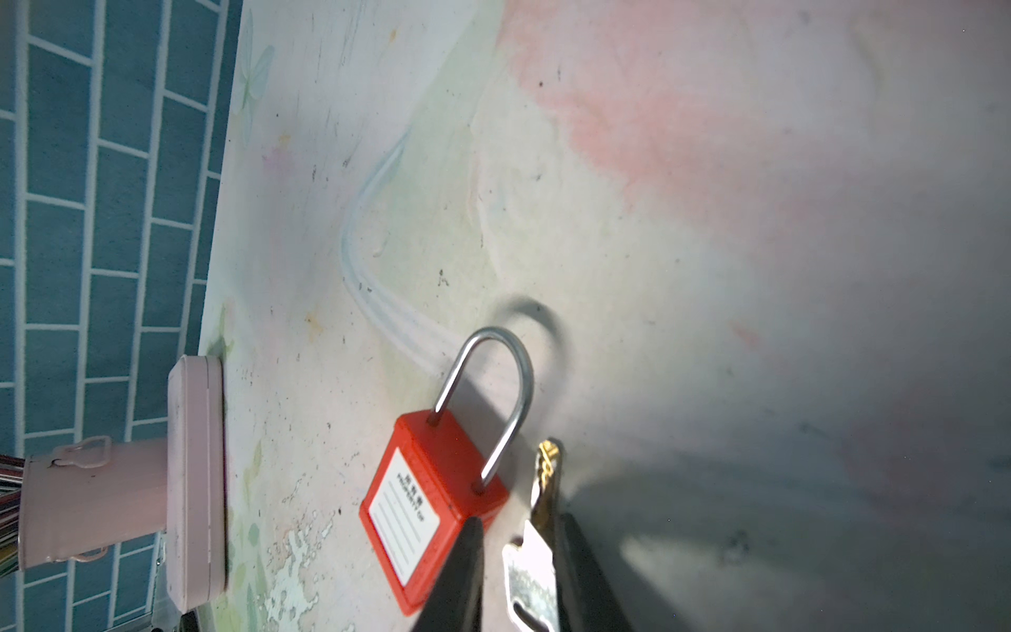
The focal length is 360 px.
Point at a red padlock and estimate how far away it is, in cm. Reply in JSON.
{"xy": [433, 485], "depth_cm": 10.3}
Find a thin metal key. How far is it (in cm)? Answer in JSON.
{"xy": [531, 586], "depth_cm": 10.5}
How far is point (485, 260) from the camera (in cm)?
12.1
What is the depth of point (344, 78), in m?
0.194
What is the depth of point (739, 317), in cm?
7.4
